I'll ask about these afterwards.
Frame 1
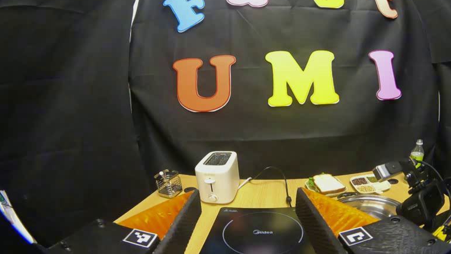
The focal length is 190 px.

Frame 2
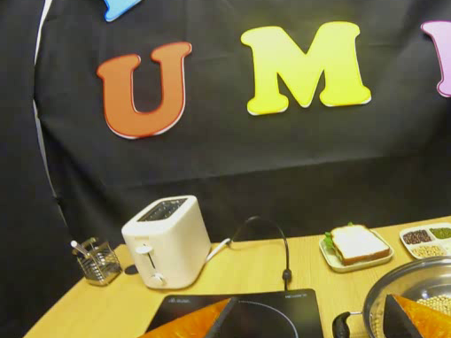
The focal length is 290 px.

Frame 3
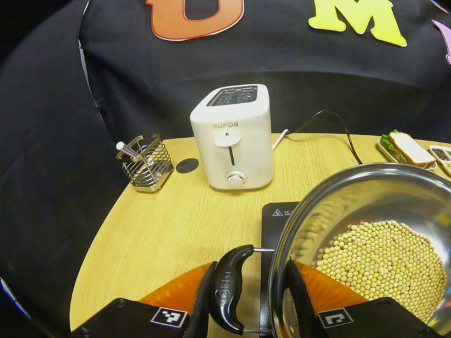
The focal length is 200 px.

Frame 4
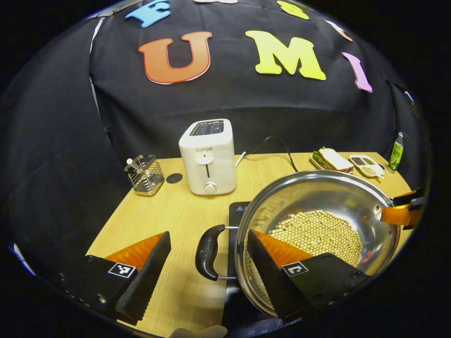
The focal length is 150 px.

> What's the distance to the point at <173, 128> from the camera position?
54.3 centimeters.
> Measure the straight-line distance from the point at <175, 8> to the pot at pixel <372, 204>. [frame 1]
126.5 centimeters.
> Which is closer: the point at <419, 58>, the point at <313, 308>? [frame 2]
The point at <313, 308>.
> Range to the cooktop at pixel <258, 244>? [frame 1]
34.4 centimeters.
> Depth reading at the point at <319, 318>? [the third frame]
5.1 centimeters.
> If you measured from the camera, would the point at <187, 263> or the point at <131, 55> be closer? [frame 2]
The point at <187, 263>.
